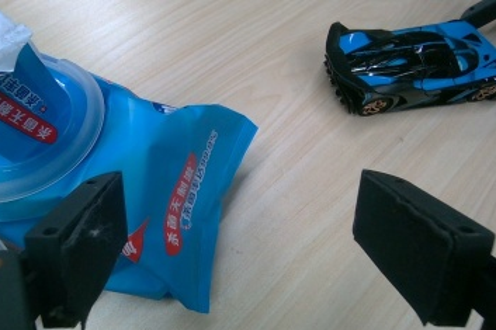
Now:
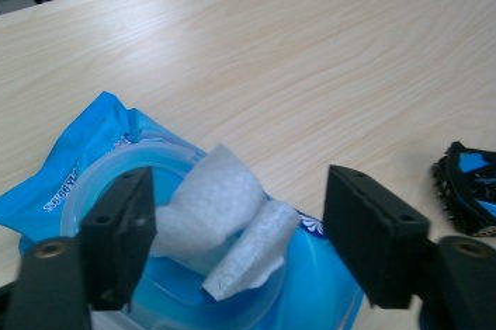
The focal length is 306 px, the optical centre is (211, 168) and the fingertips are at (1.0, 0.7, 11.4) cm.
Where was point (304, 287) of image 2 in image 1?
[117, 141]
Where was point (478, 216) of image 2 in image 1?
[356, 88]
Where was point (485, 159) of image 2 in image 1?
[368, 37]
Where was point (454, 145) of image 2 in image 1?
[333, 26]
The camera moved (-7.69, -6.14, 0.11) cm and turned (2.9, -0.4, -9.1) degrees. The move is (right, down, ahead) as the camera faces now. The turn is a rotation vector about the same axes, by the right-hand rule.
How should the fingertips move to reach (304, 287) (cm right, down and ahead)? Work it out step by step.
Match in image 1: (117, 141)
Lens distortion: small
Corrected for the turn = (117, 141) rotated by (-2.9, 0.4, 9.1) degrees = (124, 142)
Shift in x = 124 - 304 = -180 px
Pixels from centre = 124 - 211 = -87 px
Depth = (focal length * move right - pixels from centre * move ahead) / shift = (306 * (-7.69) - (-87) * 0.11) / (-180) = (-2353.14 - (-9.57)) / (-180) = -2343.57 / (-180) = 13.0 cm
Right of the camera = (x - centre x) * depth / focal length = (304 - 211) * 13.0 / 306 = 4.0 cm
Down from the camera = (y - centre y) * depth / focal length = (287 - 168) * 13.0 / 306 = 5.1 cm
From the fingertips = (right, down, depth) - fingertips = (4.0, 5.1, 13.0) - (1.0, 0.7, 11.4) = (3.0, 4.4, 1.6) cm
If I closed now, would that point be between the fingertips? no
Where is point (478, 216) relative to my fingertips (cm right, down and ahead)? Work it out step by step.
Match in image 1: (356, 88)
Lens distortion: small
Corrected for the turn = (356, 88) rotated by (-2.9, 0.4, 9.1) degrees = (367, 128)
Shift in x = 367 - 478 = -111 px
Pixels from centre = 367 - 211 = 156 px
Depth = (focal length * move right - pixels from centre * move ahead) / shift = (306 * (-7.69) - 156 * 0.11) / (-111) = (-2353.14 - 17.16) / (-111) = -2370.3 / (-111) = 21.4 cm
Right of the camera ≈ 18.9 cm
Down from the camera ≈ 3.4 cm
From the fingertips = (right, down, depth) - fingertips = (18.9, 3.4, 21.4) - (1.0, 0.7, 11.4) = (17.9, 2.7, 10.0) cm
If I closed now, would that point be between the fingertips? no
